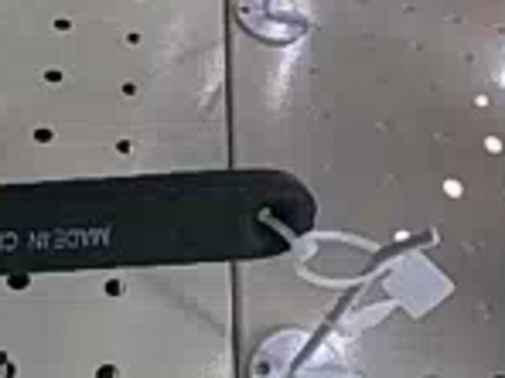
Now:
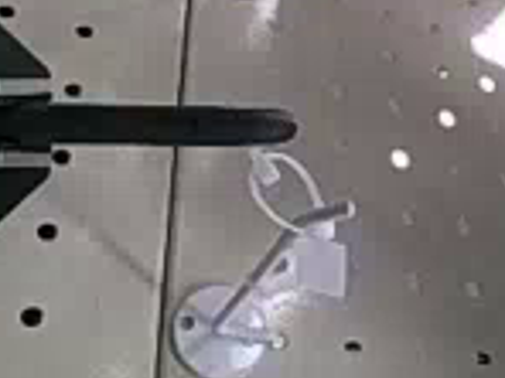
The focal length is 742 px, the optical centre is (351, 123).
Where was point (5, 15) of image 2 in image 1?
[52, 79]
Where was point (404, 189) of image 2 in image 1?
[460, 217]
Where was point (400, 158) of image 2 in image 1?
[453, 187]
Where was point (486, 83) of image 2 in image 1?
out of view
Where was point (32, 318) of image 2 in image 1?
[107, 375]
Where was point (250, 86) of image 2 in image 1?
[297, 129]
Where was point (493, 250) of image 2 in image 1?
out of view
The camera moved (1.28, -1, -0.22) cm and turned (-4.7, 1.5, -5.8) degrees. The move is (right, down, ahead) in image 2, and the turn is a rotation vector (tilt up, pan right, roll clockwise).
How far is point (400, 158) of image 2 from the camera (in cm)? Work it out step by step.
Match in image 1: (453, 187)
Lens distortion: small
Corrected for the turn = (453, 187) rotated by (4.7, -1.5, 5.8) degrees = (429, 135)
Shift in x = 429 - 400 = 29 px
Pixels from centre = 429 - 351 = 78 px
Depth = (focal length * move right - pixels from centre * move ahead) / shift = (742 * 1.28 - 78 * (-0.22)) / 29 = (949.76 - (-17.16)) / 29 = 966.92 / 29 = 33.3 cm
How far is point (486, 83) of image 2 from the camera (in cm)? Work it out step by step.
Match in image 1: out of view, so can't triangulate
Depth by eye ~ 39.1 cm
